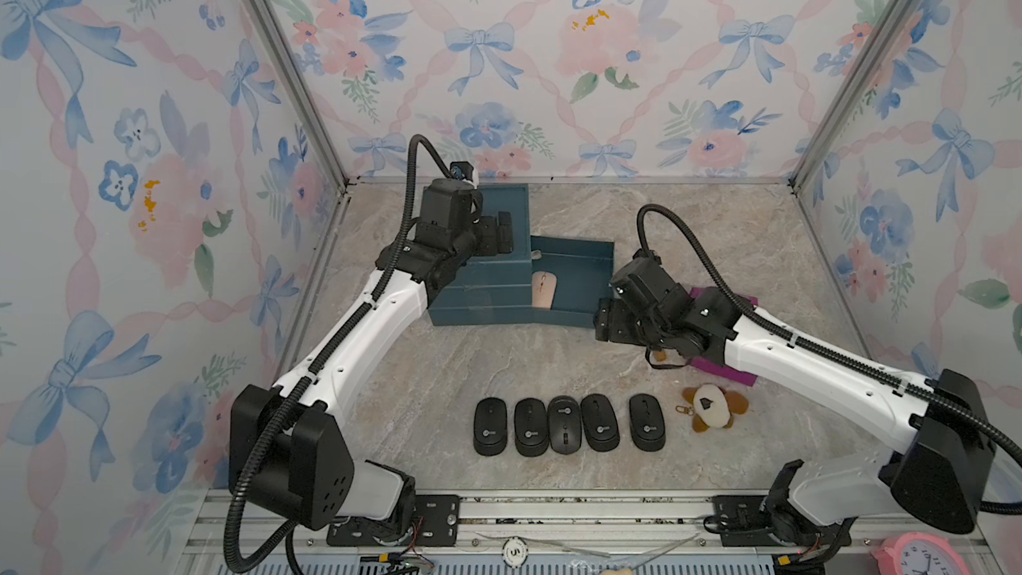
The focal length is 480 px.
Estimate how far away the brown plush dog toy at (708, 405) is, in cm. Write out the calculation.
Real size ≈ 8.4 cm
Endpoints: (692, 422), (725, 388)
Size in pixels = √((725 − 692)² + (422 − 388)²) = 47 px
Depth = focal length × real size / size in pixels = 480 × 8.4 / 47 = 85.8 cm
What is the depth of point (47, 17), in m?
0.507
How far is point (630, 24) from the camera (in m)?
0.962
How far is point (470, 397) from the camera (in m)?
0.891
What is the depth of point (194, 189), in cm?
75.1
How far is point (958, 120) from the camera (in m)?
0.793
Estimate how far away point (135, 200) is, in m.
0.622
